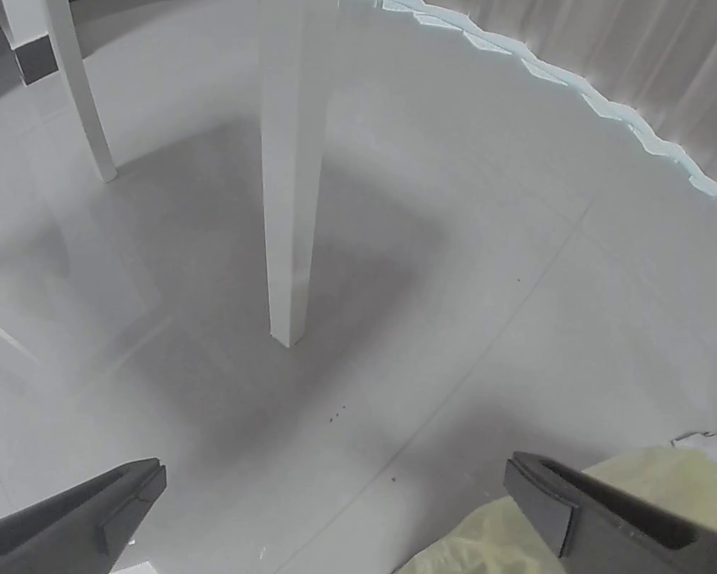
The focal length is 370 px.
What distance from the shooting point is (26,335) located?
30.9 cm

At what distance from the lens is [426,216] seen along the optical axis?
51.1cm

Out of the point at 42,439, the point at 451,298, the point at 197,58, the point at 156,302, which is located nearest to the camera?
the point at 42,439

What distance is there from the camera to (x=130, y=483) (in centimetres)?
7.2

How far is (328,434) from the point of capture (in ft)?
1.068

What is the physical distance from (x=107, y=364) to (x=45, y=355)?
7.7 cm

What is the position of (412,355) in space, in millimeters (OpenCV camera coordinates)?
(58, 72, 386)

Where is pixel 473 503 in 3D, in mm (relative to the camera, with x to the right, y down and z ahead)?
(111, 202, 311)

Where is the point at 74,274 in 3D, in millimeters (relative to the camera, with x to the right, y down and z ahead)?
(-334, -14, 361)

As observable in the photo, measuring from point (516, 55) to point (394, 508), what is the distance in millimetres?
1303

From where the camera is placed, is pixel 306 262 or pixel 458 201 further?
pixel 458 201

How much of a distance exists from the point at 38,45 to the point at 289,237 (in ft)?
2.926

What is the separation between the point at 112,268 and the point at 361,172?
1.205 feet

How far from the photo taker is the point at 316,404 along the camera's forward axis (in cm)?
33.9

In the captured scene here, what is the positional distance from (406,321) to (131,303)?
30.4cm

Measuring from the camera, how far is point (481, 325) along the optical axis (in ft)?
1.390

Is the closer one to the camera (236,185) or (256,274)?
(256,274)

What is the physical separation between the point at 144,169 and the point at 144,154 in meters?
0.038

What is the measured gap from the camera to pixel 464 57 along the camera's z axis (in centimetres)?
92.7

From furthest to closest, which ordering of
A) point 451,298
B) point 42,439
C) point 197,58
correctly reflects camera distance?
point 197,58 → point 451,298 → point 42,439

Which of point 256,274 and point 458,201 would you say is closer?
point 256,274

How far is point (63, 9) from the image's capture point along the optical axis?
0.836 feet

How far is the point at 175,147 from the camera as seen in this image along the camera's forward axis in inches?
20.14
